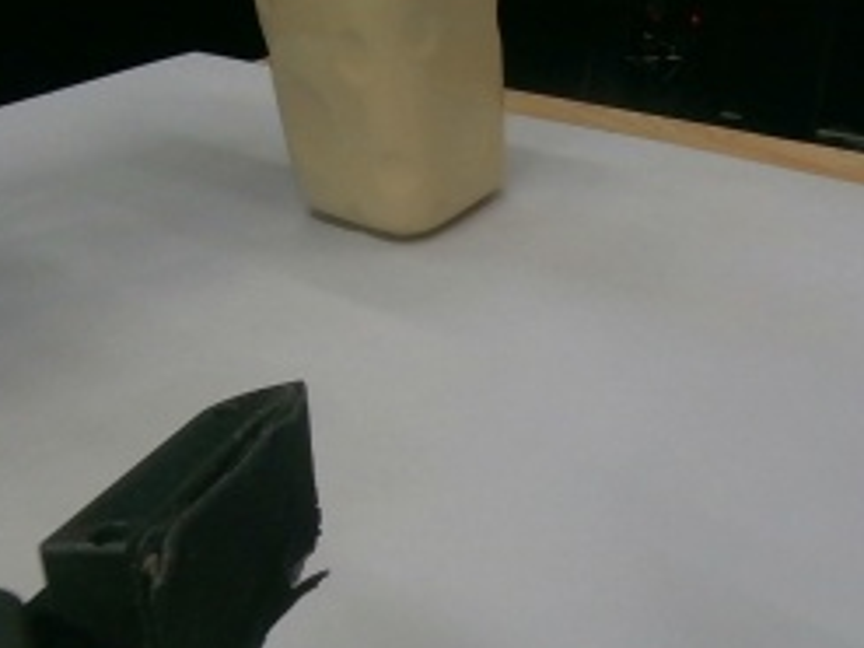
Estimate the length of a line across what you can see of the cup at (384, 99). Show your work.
Actual size ≈ 9.8 cm
Endpoints: (279, 103), (502, 95)
Size in pixels = √((502 - 279)² + (103 - 95)²) = 223 px
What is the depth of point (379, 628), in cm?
18.8
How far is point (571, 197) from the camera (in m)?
0.383
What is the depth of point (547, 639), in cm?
18.4
